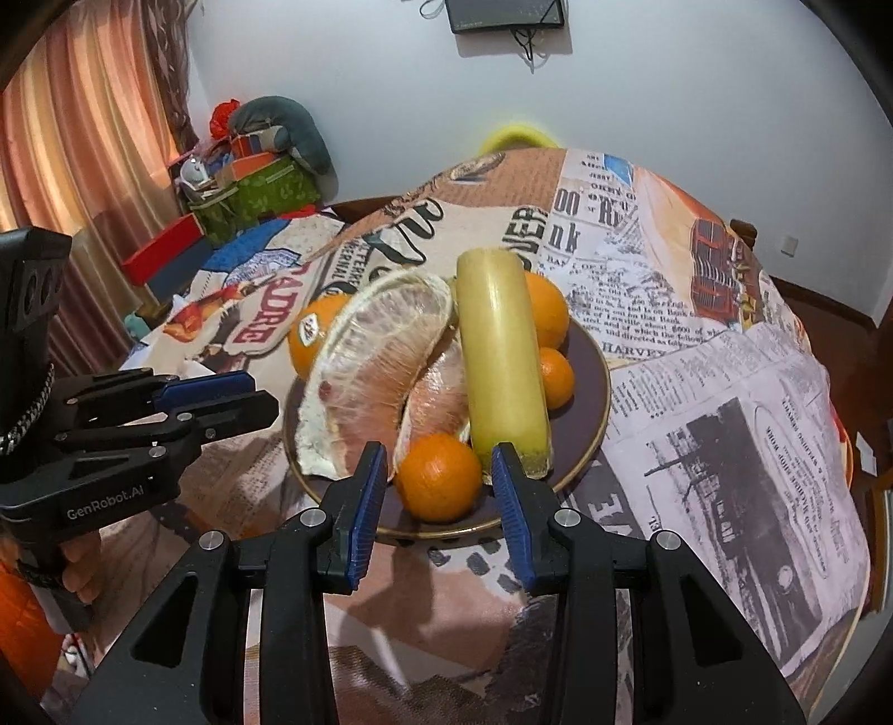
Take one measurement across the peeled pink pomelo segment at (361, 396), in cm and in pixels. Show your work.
Actual size ≈ 11.3 cm
Edge pixels: (331, 478), (409, 269)
Size in the image = sqrt((409 - 331)^2 + (478 - 269)^2) = 223 px
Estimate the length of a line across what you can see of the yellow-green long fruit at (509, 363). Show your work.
Actual size ≈ 3.4 cm
Edge pixels: (465, 368), (538, 360)
Size in the image = sqrt((538 - 465)^2 + (368 - 360)^2) = 73 px
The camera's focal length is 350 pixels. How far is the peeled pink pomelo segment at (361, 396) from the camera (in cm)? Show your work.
Distance from the camera = focal length * actual size / size in the image = 350 * 11.3 / 223 = 17.7 cm
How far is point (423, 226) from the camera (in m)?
0.383
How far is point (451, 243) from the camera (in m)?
0.362
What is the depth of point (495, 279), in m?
0.159
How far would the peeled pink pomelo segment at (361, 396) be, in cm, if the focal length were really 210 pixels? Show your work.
Distance from the camera = focal length * actual size / size in the image = 210 * 11.3 / 223 = 10.6 cm
